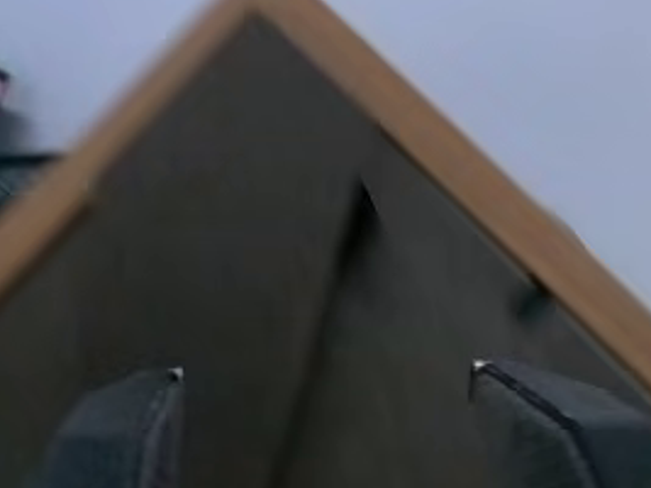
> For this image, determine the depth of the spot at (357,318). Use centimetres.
The camera is 18.3 cm from the spot at (357,318).
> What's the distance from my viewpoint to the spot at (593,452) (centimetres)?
7.7 cm, roughly.
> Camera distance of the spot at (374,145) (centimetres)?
Close to 18.9 cm.
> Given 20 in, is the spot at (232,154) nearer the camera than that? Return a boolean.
True
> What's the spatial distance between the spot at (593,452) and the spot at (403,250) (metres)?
About 0.109 m, straight-line.
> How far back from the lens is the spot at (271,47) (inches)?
The camera is 7.7 in from the spot at (271,47).
